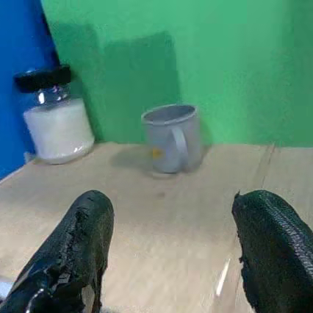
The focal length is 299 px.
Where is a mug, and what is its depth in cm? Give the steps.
Position in the image: (173, 137)
Endpoints: (147, 144), (200, 132)
Span in pixels = √((200 - 147)² + (144 - 132)²) = 54 px
Real span ≈ 7.8 cm
Depth = focal length · real span / span in pixels = 299 · 7.8 / 54 = 43.2 cm
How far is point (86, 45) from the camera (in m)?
0.527
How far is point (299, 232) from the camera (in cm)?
7.0
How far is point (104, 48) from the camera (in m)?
0.513
